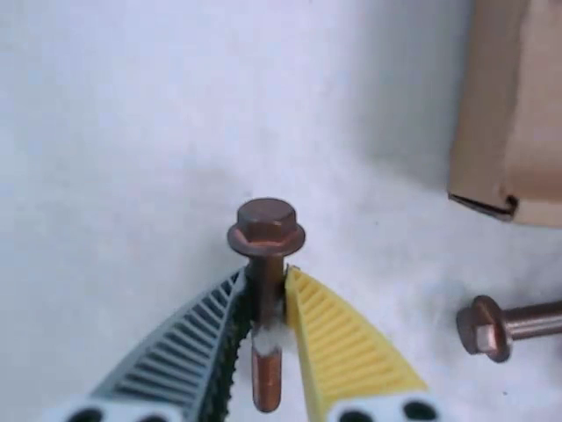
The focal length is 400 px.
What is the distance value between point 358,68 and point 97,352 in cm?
13.3

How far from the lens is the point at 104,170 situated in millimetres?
133

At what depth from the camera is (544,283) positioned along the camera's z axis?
13.3 cm

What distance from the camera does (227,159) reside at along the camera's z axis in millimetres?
130

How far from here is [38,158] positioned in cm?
13.4

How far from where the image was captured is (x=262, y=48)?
0.410 ft

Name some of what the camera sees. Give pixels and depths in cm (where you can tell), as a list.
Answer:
- bolt (265,229): 10.3 cm
- cardboard box (517,105)

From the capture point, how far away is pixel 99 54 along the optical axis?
0.127m

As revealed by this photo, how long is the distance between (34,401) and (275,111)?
5.49 inches

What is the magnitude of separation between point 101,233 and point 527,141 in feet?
0.463

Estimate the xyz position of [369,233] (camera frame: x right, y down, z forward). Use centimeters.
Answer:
(3.2, 0.9, 13.2)

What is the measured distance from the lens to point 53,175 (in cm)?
13.4

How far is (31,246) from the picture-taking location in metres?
0.139

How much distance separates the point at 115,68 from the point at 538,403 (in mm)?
182

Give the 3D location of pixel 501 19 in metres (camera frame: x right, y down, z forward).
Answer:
(0.063, -0.051, 0.110)
